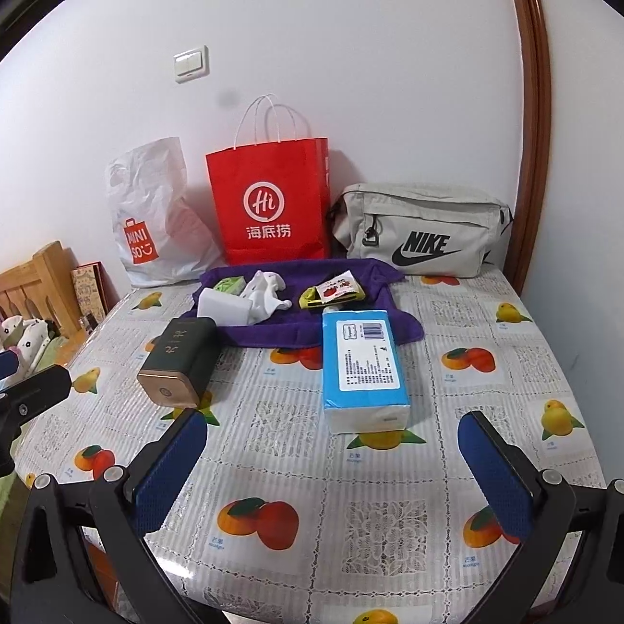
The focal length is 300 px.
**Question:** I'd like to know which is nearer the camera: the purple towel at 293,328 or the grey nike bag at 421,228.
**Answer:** the purple towel

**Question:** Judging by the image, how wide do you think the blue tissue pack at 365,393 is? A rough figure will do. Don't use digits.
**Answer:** nine centimetres

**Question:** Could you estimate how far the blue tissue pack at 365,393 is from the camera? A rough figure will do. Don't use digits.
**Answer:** thirty centimetres

